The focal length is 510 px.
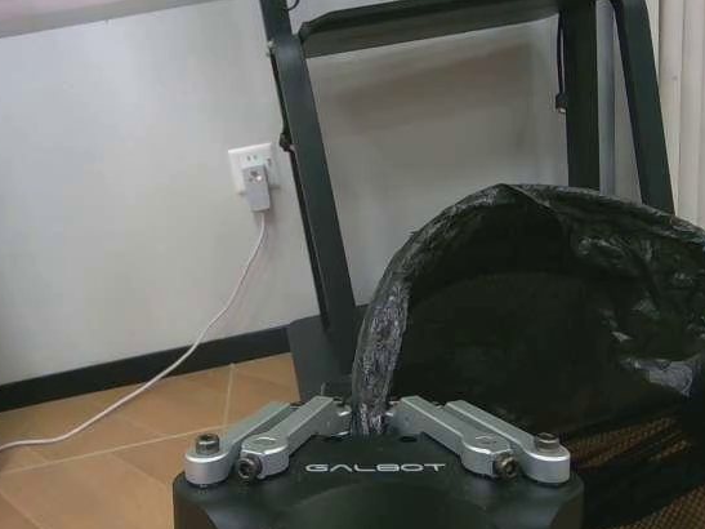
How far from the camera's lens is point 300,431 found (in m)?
0.158

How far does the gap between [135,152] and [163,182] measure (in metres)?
0.071

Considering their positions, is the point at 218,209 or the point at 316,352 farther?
the point at 218,209

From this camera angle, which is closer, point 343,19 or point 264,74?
point 343,19

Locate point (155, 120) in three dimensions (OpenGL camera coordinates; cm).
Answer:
(-36.4, 26.5, -92.5)

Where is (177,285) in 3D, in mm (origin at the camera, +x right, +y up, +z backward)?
(-356, -44, -1015)

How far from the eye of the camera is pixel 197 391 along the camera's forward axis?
97.9 cm

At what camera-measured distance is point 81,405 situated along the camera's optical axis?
3.232 ft

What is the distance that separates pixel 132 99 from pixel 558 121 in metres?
0.830

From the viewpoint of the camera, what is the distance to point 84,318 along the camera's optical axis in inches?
39.46

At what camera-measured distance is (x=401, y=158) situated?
1.017 m

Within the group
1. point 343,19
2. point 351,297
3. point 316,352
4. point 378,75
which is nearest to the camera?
point 343,19

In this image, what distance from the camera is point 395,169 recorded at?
1021mm

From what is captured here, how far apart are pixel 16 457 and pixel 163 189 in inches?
21.35

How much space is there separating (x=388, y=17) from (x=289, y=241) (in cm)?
48.8

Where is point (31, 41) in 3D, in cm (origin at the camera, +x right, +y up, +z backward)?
(-55.7, 38.6, -85.9)

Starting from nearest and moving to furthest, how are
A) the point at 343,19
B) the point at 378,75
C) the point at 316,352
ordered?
the point at 343,19, the point at 316,352, the point at 378,75

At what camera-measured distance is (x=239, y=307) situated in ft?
3.434

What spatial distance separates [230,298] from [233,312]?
0.108 feet

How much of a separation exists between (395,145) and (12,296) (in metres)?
0.812

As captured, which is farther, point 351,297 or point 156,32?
point 156,32

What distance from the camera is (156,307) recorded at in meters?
1.020

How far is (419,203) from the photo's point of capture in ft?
3.434
